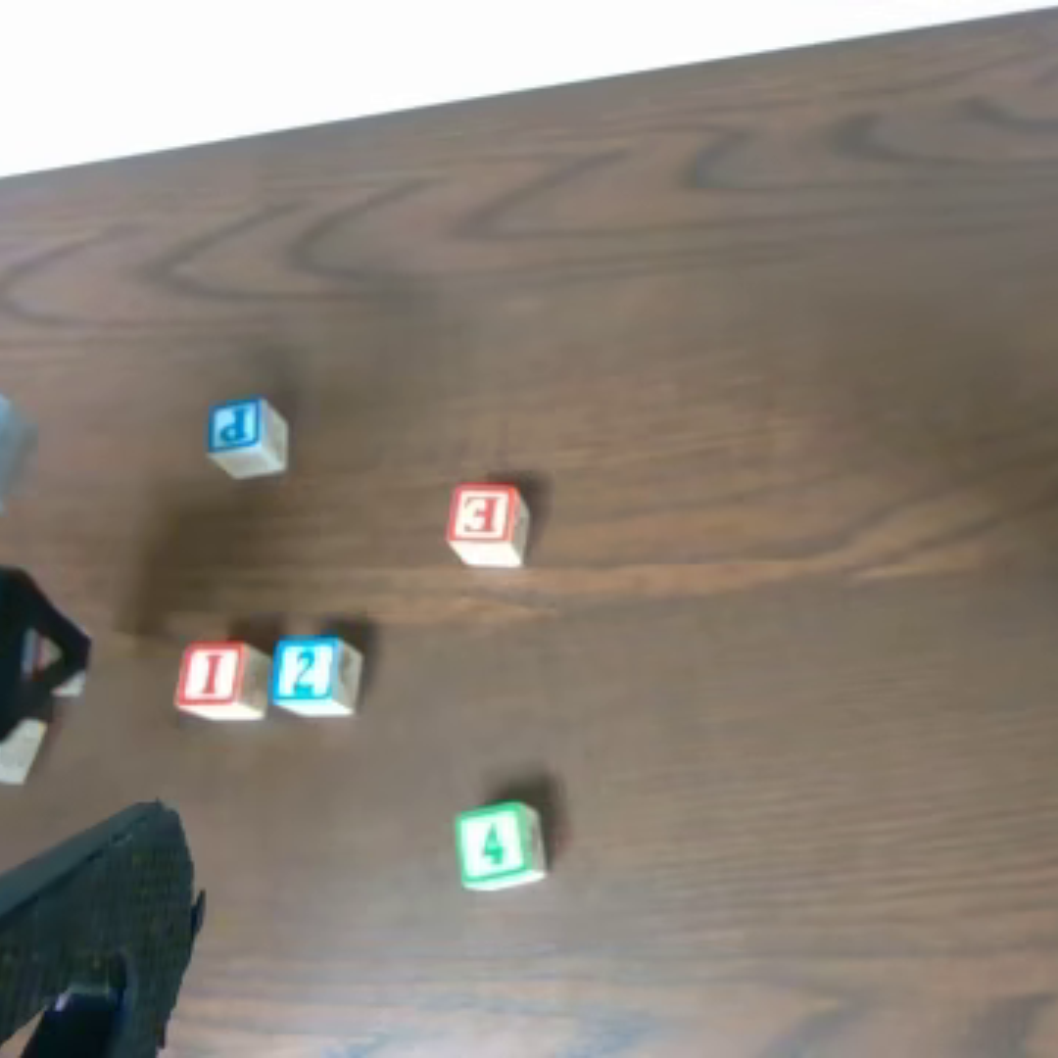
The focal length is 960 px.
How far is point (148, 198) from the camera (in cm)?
61.5
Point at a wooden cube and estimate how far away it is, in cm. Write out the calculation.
Position in the image: (221, 665)
Opposite edges: (223, 642), (223, 718)
Apparent size = 718 − 642 = 76 px
Physical size ≈ 3.5 cm
Distance = focal length × physical size / apparent size = 960 × 3.5 / 76 = 44.2 cm
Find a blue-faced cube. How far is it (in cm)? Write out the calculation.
Position in the image: (318, 662)
Opposite edges: (274, 677), (360, 677)
Apparent size = 360 − 274 = 86 px
Physical size ≈ 3.8 cm
Distance = focal length × physical size / apparent size = 960 × 3.8 / 86 = 42.4 cm
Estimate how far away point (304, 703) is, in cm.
43.5
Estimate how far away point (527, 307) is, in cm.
54.0
